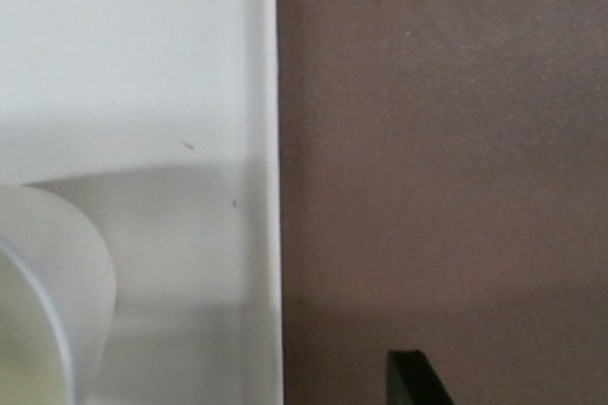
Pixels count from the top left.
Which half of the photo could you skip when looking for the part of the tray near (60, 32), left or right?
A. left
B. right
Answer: B
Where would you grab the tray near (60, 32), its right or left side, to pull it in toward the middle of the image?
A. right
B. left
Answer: A
